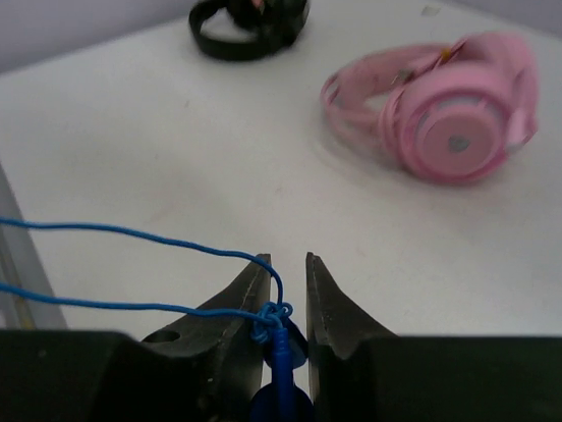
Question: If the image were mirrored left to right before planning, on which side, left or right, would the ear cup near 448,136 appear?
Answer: Left.

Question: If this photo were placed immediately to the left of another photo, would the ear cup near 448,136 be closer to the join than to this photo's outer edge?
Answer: Yes.

